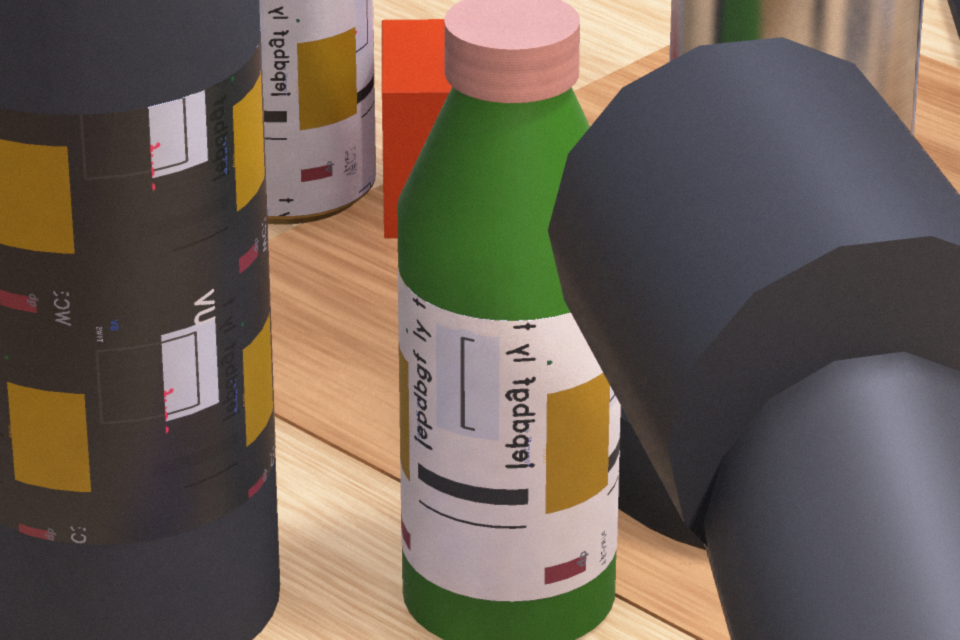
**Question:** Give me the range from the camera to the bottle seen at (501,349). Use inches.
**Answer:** 30.0 inches

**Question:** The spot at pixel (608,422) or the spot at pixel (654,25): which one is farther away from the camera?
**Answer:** the spot at pixel (654,25)

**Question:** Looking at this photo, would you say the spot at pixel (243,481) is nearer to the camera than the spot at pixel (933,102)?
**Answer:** yep

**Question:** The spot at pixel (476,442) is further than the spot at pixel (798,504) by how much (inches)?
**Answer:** 13.9 inches

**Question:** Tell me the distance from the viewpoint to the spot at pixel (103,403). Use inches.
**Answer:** 29.7 inches

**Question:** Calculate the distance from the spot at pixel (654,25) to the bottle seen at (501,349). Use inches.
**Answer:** 14.2 inches

